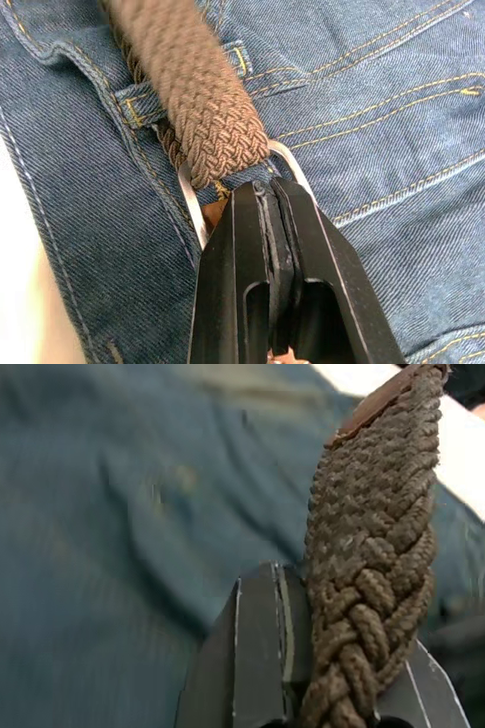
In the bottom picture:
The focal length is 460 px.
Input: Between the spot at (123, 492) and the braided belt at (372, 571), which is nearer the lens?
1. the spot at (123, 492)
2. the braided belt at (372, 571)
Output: 2. the braided belt at (372, 571)
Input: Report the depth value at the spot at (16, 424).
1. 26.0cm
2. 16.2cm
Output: 1. 26.0cm
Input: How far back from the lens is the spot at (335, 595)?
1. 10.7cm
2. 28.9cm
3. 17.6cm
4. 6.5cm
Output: 4. 6.5cm
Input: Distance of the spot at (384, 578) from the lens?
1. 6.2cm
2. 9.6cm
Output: 1. 6.2cm
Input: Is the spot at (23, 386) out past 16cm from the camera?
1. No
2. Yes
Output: 2. Yes
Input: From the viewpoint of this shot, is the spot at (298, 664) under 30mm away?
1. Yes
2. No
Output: 2. No
